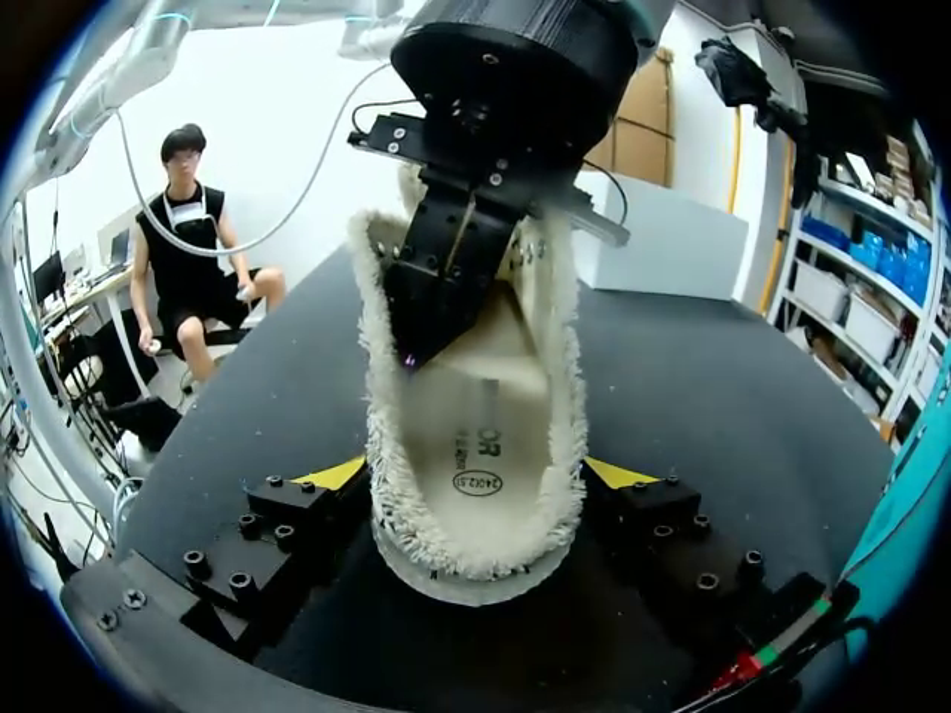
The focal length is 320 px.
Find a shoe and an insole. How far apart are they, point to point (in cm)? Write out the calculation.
Shoe: at (477, 446), depth ≈ 12.1 cm
Insole: at (477, 416), depth ≈ 13.2 cm
Gap in the image plane ≈ 1.0 cm
Depth gap = 13.2 - 12.1 = 1.1 cm
Straight-line distance = √(gap in the image plane² + depth gap²) = √(1.0² + 1.1²) = 1.5 cm
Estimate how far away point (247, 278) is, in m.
1.041
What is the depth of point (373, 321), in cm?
10.9
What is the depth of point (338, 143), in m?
1.134
